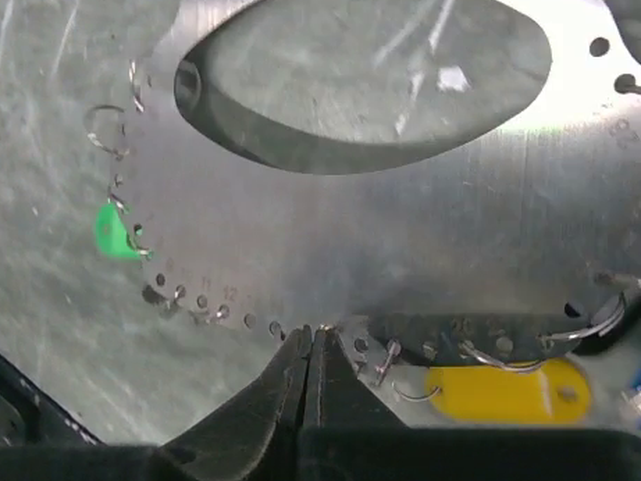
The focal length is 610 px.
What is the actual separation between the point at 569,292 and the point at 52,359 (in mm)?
273

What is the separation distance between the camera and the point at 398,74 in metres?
0.17

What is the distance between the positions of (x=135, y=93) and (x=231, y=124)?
0.04m

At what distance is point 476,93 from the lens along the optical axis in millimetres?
155

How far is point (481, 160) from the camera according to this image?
154 mm

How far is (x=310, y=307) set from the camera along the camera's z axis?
19.0 centimetres

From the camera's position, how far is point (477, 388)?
0.567 feet

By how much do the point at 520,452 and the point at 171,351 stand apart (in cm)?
24.6

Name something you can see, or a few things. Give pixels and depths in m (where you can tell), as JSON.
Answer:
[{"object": "keyring", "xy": [409, 235]}, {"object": "green key", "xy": [111, 232], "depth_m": 0.242}, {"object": "yellow key", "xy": [508, 389], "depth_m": 0.169}]

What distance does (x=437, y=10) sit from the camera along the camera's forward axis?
0.15 metres

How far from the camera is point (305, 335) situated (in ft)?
0.44

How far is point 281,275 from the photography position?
0.19 meters

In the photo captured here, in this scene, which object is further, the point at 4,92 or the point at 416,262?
the point at 4,92

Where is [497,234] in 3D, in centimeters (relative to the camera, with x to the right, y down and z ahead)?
(4.6, -0.2, 15.5)

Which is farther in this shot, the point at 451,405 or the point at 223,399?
the point at 223,399

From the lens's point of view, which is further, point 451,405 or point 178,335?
point 178,335

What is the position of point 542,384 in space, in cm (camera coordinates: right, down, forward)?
(6.2, 4.0, 16.4)

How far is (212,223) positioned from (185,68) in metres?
0.05
